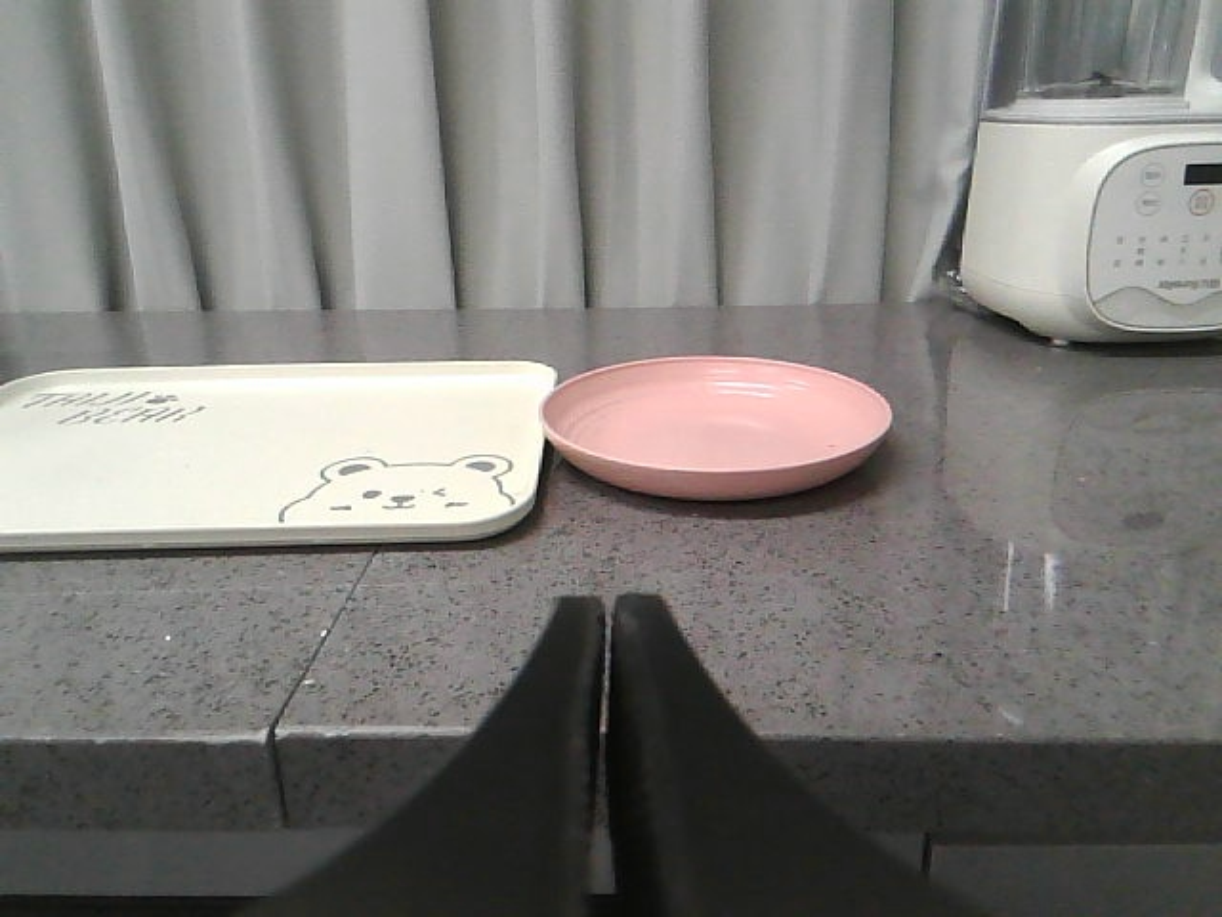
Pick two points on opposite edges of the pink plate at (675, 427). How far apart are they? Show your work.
Actual size ≈ 18.7 cm
Endpoints: (545, 427), (886, 427)
Apparent size = 886 − 545 = 341 px
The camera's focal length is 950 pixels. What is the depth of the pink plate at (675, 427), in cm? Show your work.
Depth = focal length × actual size / apparent size = 950 × 18.7 / 341 = 52.1 cm
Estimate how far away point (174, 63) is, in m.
0.88
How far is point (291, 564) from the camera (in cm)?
43.2
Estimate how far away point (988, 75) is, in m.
0.82
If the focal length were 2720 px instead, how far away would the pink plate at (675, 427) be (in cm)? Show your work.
Depth = focal length × actual size / apparent size = 2720 × 18.7 / 341 = 149.2 cm
